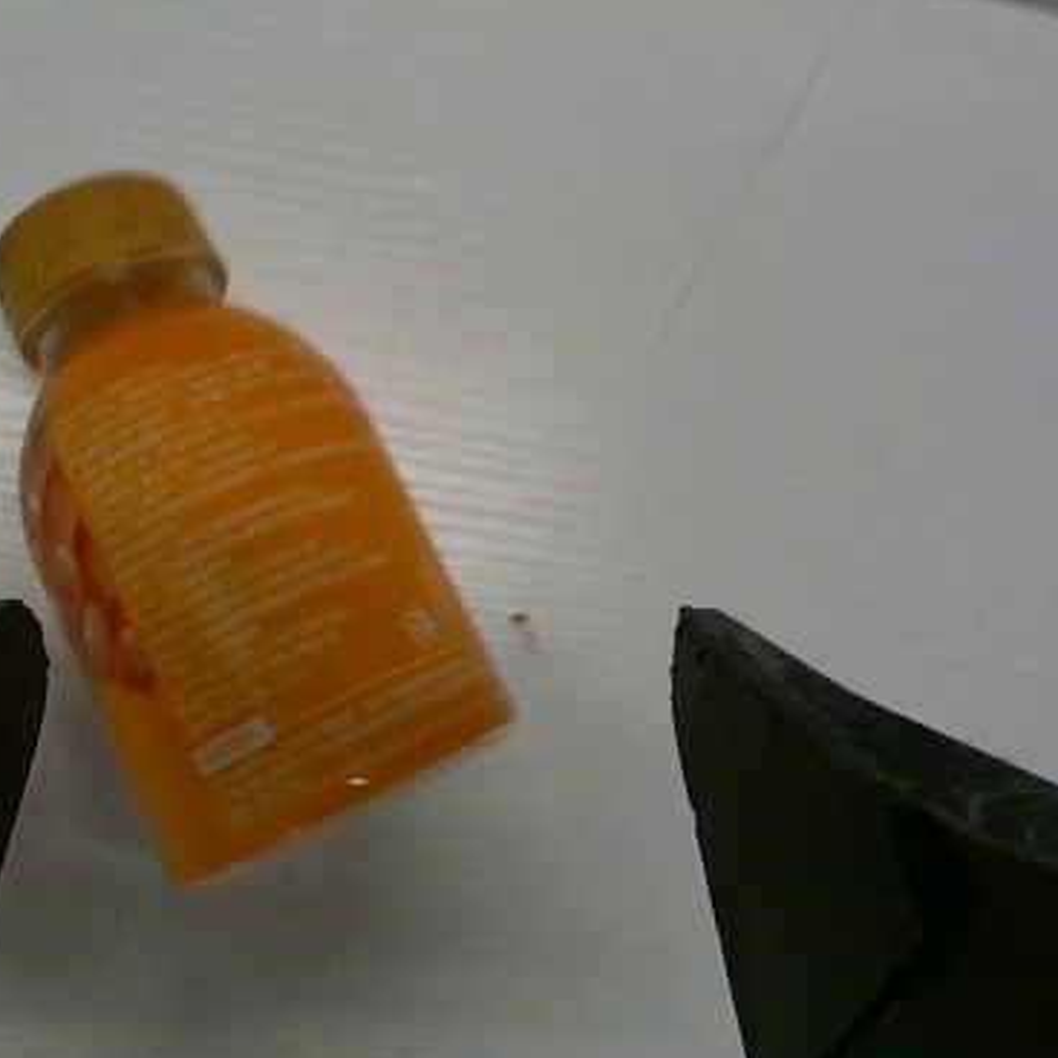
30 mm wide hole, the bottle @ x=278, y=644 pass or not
no
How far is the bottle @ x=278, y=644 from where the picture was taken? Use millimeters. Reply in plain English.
Estimated at 161 mm.
